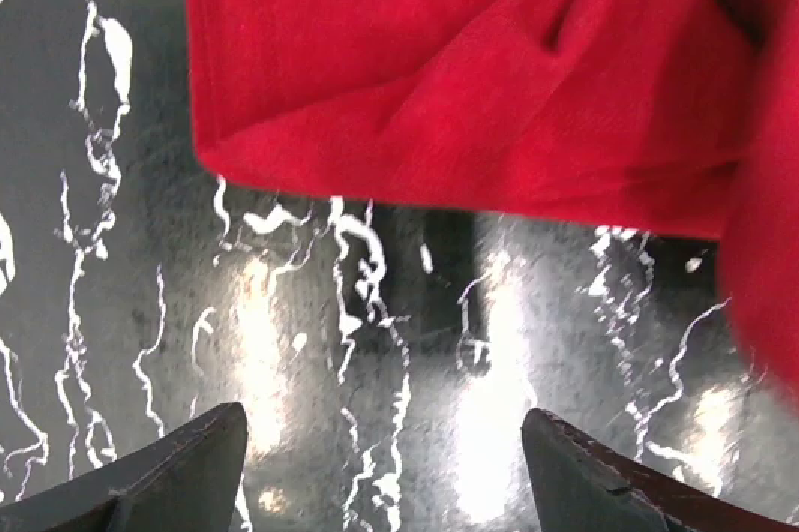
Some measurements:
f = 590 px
How far must the jaws travel forward to reach the level of the red cloth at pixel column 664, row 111? 101 millimeters.
How far should the hand move laterally to line up with the red cloth? 91 millimeters right.
